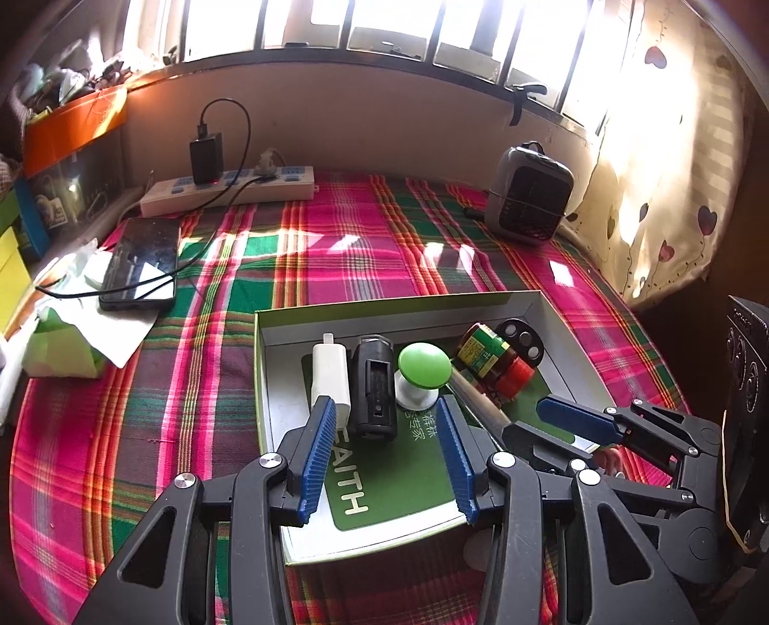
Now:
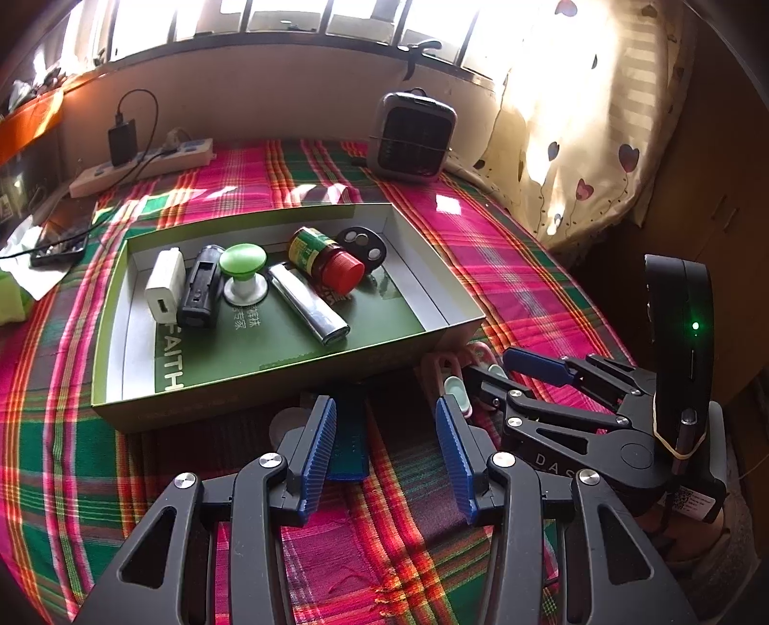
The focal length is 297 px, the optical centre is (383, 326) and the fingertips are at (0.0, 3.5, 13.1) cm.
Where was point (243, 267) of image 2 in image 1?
[434, 380]
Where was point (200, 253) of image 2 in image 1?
[362, 345]
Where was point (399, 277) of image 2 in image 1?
[545, 370]
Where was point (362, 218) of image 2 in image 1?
[512, 304]
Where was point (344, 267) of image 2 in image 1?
[524, 377]
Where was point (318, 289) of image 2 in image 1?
[486, 390]
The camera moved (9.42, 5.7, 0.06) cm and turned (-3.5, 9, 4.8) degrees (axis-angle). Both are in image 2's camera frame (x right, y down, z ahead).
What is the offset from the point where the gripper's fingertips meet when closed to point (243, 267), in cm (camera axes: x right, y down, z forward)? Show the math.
Match in image 1: (434, 380)
Lens distortion: too large to triangulate
Estimated depth ~ 17.4 cm
Right of the camera ~ -9.0 cm
Down from the camera ~ -3.8 cm
Offset = (right, down, depth) - fingertips = (-9.0, -3.8, 17.4) - (0.0, 3.5, 13.1) = (-9.0, -7.3, 4.3) cm
Is that point where the fingertips would close? no
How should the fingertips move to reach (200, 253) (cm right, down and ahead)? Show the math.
Match in image 1: (362, 345)
Lens distortion: too large to triangulate
Estimated depth ~ 18.3 cm
Right of the camera ~ -13.4 cm
Down from the camera ~ -5.4 cm
Offset = (right, down, depth) - fingertips = (-13.4, -5.4, 18.3) - (0.0, 3.5, 13.1) = (-13.4, -8.9, 5.2) cm
Is that point where the fingertips would close? no
